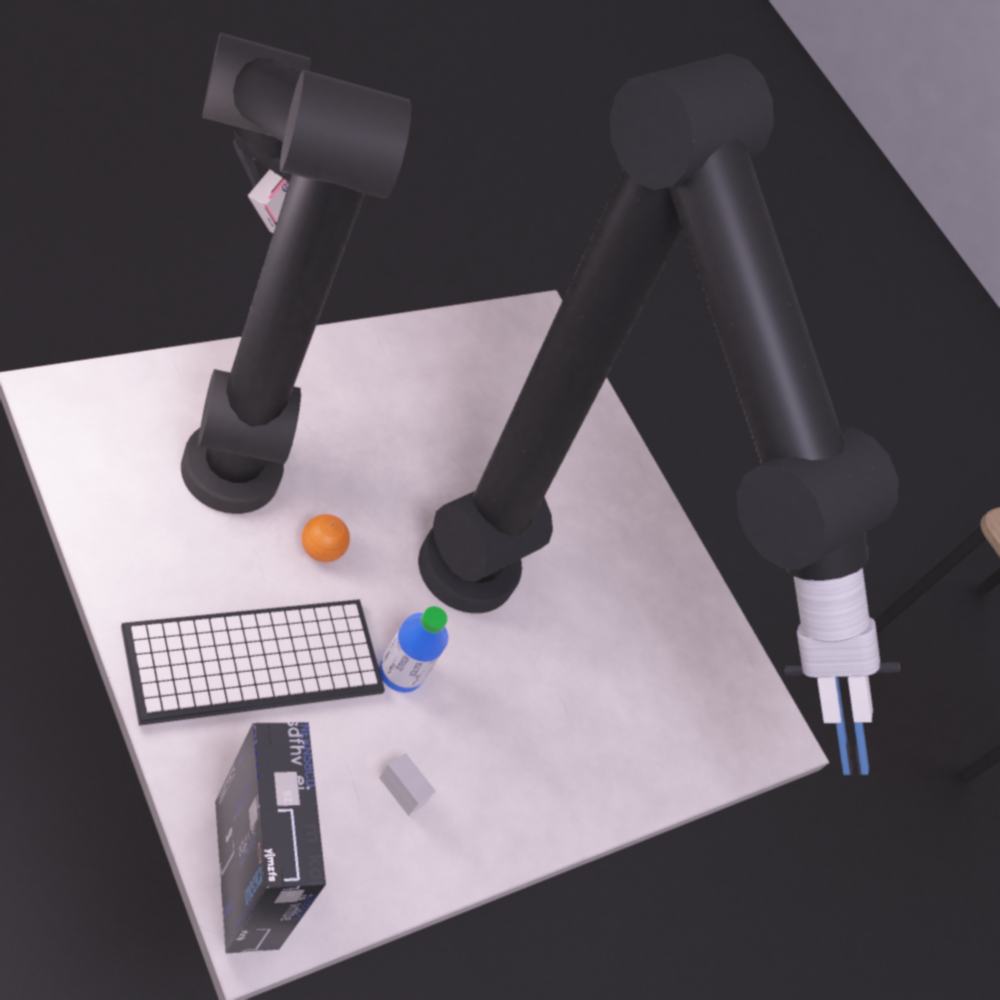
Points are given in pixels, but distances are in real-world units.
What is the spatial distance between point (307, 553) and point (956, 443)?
2.410 meters

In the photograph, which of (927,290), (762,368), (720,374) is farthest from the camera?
(927,290)

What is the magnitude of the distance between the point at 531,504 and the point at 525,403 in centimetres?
16.3

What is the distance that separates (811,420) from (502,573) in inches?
25.96

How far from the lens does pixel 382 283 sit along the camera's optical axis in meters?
3.357

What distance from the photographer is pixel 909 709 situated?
3187 millimetres

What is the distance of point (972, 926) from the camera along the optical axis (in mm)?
2924

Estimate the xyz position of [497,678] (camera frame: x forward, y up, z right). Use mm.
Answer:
(1843, -231, -3)

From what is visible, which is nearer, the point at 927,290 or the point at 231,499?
the point at 231,499

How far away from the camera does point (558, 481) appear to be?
6.767 feet

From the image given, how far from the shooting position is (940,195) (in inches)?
166.71

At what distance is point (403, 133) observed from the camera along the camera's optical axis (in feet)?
4.525

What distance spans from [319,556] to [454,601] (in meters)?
0.187

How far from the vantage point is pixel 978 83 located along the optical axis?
4.042 metres

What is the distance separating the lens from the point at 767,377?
52.17 inches

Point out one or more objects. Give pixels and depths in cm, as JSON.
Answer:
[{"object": "box", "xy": [269, 837], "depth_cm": 139.8}, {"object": "block", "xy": [407, 784], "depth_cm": 167.2}]

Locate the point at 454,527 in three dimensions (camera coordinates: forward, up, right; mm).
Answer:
(1800, -35, -57)

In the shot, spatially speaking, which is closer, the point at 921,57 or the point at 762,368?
the point at 762,368
